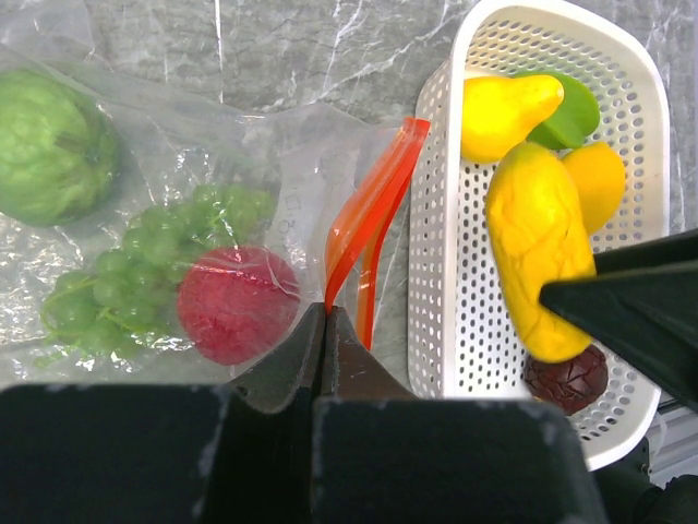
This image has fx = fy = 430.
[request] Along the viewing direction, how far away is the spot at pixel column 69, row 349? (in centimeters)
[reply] 26.2 centimeters
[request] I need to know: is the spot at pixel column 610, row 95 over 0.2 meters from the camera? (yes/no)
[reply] Yes
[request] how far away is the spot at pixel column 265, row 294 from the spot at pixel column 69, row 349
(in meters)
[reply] 0.124 meters
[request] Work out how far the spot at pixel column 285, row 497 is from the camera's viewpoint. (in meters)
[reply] 0.064 meters
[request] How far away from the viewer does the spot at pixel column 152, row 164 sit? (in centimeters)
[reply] 27.9 centimeters
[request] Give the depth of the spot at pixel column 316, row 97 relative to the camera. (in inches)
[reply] 12.9 inches
